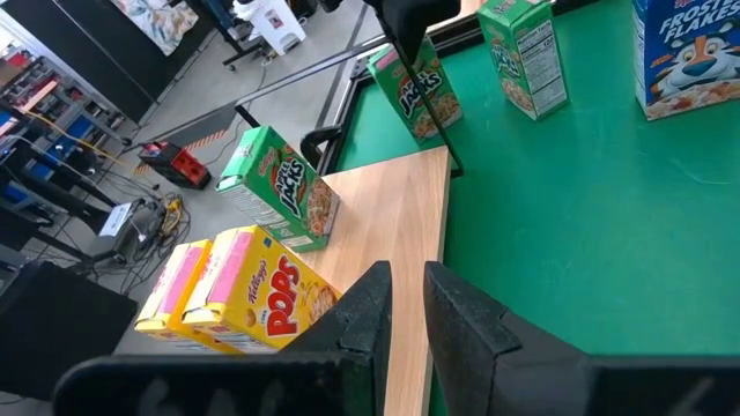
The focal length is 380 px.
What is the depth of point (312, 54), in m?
3.359
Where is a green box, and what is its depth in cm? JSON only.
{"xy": [515, 19], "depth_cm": 34.0}
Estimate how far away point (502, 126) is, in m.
0.442
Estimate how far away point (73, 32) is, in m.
4.302
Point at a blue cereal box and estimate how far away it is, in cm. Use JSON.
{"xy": [687, 29], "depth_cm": 28.1}
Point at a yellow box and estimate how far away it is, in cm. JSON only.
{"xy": [160, 317], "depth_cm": 25.8}
